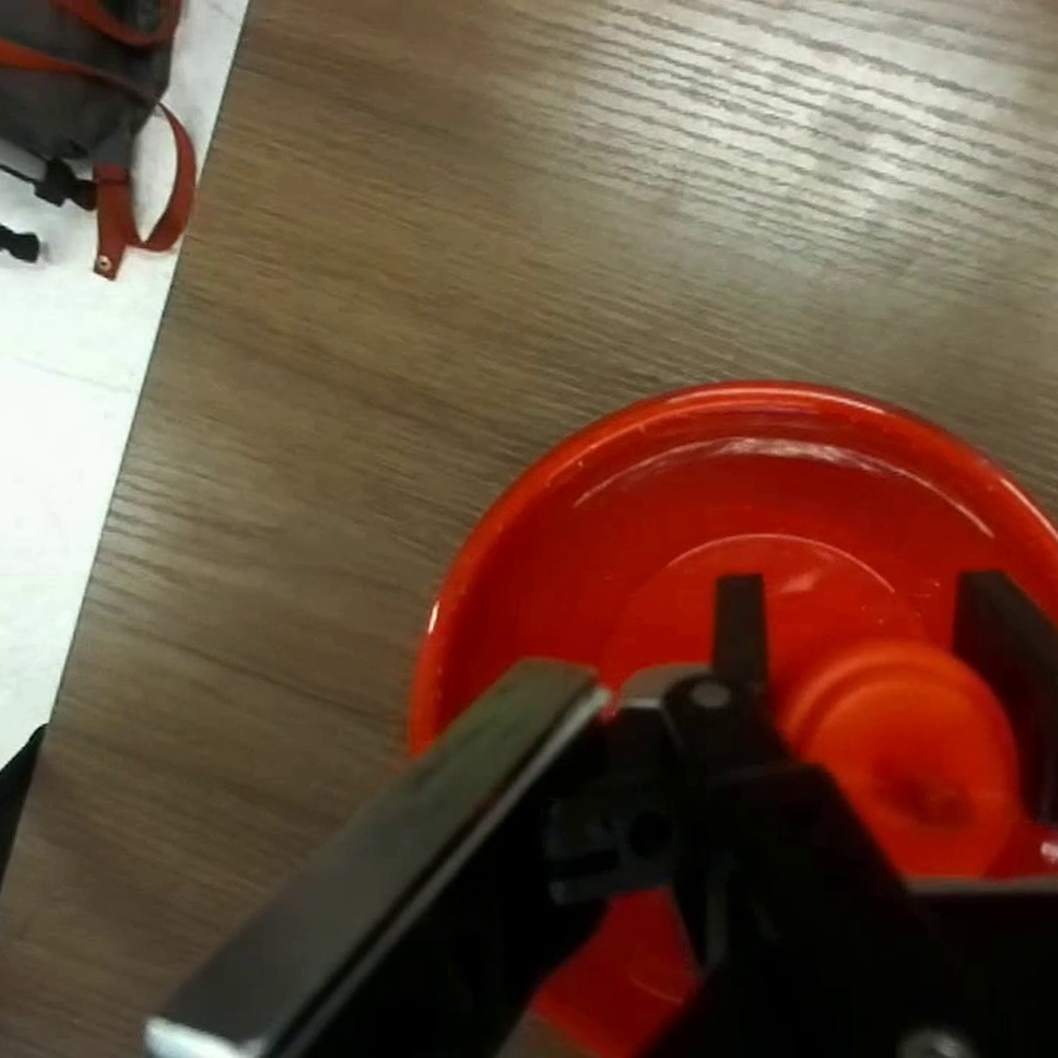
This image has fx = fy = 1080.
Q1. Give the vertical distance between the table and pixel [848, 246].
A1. It's 0.0 inches up.

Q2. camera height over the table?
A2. The camera is at 11.4 inches.

